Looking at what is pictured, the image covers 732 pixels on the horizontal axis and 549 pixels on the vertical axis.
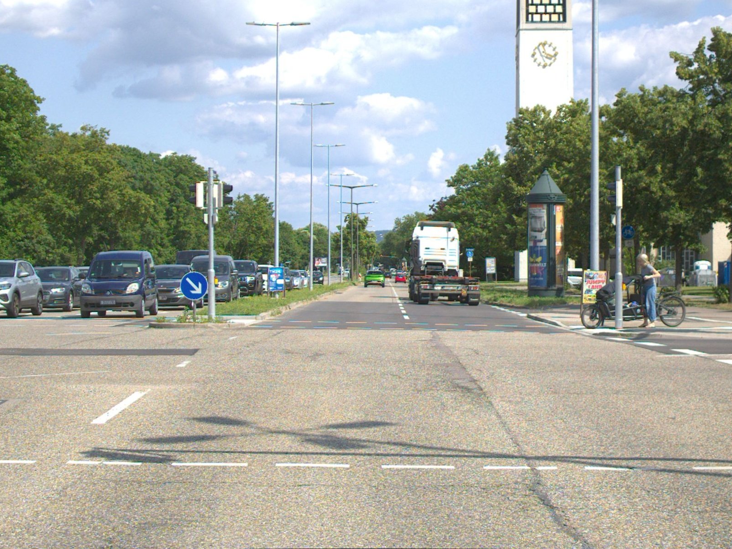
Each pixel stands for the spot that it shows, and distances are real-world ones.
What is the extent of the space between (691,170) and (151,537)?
48.8 m

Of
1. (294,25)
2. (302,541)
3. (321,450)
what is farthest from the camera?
(294,25)

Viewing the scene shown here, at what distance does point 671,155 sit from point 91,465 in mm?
46604

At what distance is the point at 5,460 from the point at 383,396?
5406mm

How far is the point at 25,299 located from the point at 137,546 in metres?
33.8

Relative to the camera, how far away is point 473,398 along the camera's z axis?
50.3 ft

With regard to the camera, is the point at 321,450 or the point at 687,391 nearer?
the point at 321,450

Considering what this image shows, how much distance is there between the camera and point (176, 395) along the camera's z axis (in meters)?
15.4

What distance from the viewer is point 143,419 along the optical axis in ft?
43.3

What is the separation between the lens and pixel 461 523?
864 centimetres

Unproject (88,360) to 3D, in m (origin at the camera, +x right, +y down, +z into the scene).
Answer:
(-3.51, 1.08, 19.83)

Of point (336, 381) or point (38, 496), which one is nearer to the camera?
point (38, 496)

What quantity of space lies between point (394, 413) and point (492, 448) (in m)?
2.35

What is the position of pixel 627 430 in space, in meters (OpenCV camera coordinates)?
(2.14, 1.27, 12.87)

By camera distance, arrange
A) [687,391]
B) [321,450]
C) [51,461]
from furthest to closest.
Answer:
[687,391] > [321,450] > [51,461]

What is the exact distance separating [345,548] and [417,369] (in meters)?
10.8

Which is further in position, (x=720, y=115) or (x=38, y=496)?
(x=720, y=115)

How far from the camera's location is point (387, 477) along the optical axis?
1017 centimetres

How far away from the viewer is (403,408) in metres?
14.4

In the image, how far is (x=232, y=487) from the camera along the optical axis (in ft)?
31.8

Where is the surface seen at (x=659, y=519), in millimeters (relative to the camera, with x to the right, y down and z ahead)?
(1654, 1370, 8825)

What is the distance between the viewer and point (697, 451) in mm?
11578

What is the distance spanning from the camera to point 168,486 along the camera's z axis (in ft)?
31.8
